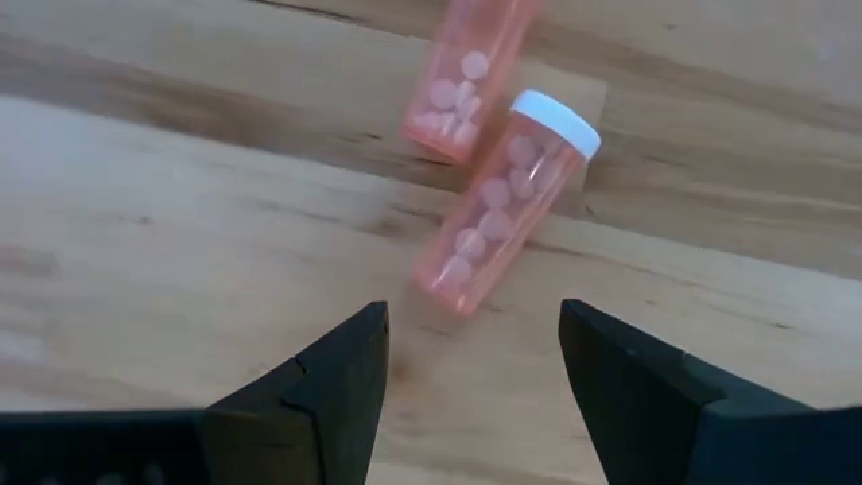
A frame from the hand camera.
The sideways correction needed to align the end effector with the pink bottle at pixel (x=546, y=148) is two centimetres right.
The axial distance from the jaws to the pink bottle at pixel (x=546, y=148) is four centimetres.
